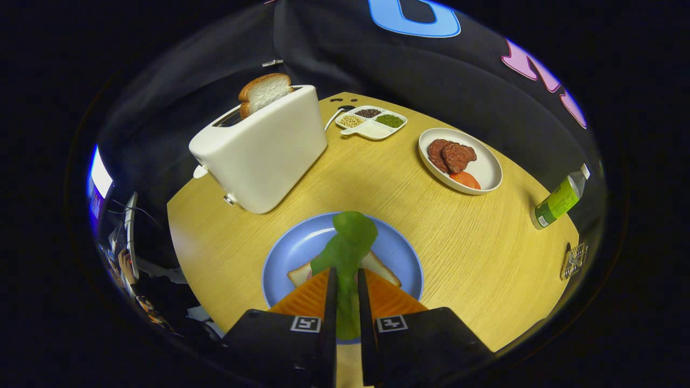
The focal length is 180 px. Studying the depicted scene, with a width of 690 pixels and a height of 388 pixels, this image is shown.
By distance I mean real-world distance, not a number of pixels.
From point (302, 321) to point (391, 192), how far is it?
0.255m

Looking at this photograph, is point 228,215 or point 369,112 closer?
point 228,215

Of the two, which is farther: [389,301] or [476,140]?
[476,140]

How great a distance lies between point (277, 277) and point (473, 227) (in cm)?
30.9

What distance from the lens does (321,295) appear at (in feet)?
0.318

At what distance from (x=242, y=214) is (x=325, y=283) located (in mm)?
244

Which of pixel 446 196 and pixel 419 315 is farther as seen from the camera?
pixel 446 196

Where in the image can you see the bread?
(384, 268)

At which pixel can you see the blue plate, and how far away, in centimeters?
[399, 253], 21.3 centimeters

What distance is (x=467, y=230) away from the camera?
236mm

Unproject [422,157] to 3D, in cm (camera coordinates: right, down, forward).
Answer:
(13.7, -9.4, 30.3)

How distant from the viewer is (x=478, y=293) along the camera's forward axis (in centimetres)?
17.3

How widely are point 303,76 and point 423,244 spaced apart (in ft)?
3.100

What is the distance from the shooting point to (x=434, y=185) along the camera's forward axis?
0.290 m

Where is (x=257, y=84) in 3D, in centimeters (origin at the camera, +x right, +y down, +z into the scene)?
(-11.9, -17.4, 15.6)

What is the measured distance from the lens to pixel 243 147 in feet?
0.567

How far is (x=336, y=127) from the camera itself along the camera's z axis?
41.0cm

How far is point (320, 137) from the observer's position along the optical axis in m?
0.305

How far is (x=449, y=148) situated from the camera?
305 mm
